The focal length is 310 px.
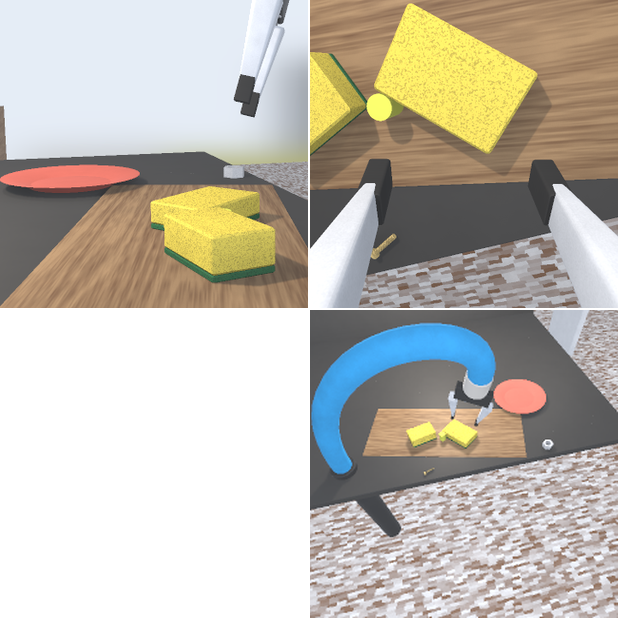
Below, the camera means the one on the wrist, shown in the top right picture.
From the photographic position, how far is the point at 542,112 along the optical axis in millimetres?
269

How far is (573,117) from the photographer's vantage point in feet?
0.871

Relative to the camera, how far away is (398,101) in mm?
256

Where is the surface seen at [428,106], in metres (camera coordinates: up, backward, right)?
(0.039, -0.252, -0.030)

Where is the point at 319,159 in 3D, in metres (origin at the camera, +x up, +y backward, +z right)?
(-0.006, -0.320, -0.155)

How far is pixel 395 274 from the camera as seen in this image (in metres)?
1.132

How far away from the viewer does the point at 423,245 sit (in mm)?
327

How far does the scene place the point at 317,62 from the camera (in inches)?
10.06

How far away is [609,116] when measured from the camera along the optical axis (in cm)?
26.1

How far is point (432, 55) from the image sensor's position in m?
0.241

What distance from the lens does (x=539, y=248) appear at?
1.001m

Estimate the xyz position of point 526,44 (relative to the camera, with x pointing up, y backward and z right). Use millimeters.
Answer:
(90, -256, 51)
